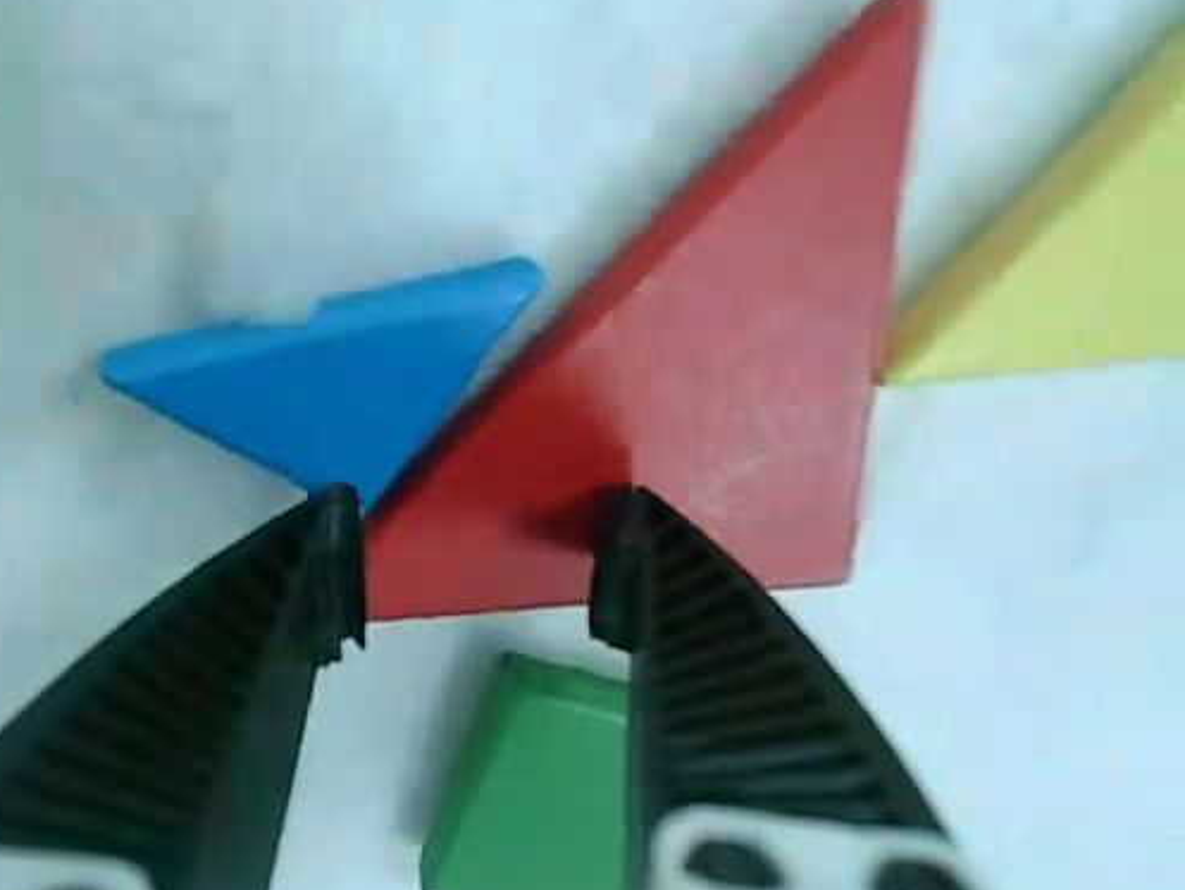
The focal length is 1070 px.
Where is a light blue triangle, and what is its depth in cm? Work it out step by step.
Location: (330, 373)
Edges: (317, 304), (360, 500)
Size in the image = sqrt((360 - 317)**2 + (500 - 304)**2) = 201 px
Real size ~ 2.3 cm
Distance = focal length * real size / size in the image = 1070 * 2.3 / 201 = 12.2 cm
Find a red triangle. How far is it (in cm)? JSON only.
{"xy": [709, 433], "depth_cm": 12.4}
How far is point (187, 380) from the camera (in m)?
0.118
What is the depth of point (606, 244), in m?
0.123
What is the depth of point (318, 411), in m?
0.121
